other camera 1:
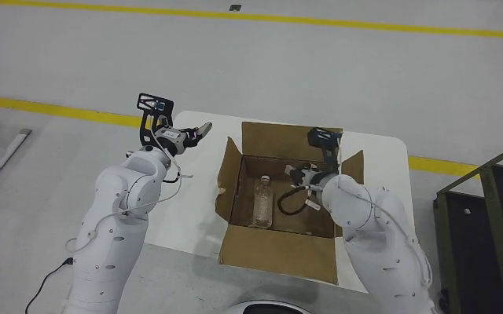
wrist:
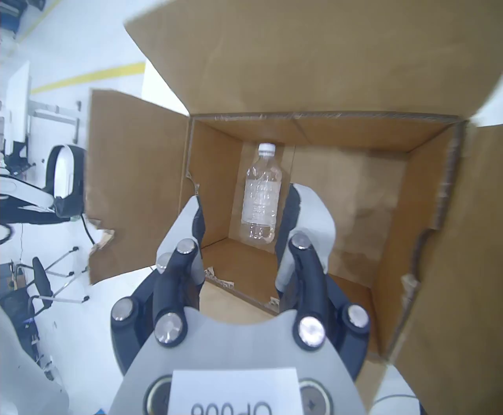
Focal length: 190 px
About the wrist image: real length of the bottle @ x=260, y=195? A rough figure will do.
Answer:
~18cm.
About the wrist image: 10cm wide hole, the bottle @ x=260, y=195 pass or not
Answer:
Yes.
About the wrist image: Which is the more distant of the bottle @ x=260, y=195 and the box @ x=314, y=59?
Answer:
The bottle.
